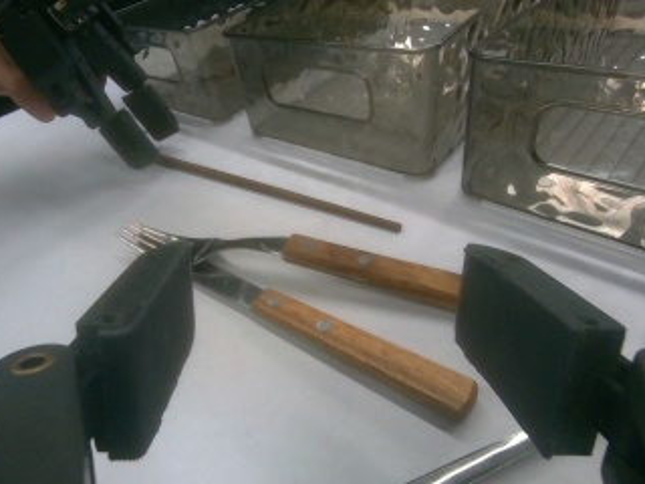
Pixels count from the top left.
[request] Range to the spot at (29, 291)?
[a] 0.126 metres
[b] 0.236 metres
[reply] [b]
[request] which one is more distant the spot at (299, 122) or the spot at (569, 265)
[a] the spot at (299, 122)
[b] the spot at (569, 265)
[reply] [a]
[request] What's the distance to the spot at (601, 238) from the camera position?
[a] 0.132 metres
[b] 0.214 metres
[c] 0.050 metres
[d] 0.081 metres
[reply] [b]
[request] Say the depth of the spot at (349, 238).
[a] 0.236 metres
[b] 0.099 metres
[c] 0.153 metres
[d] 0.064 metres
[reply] [a]
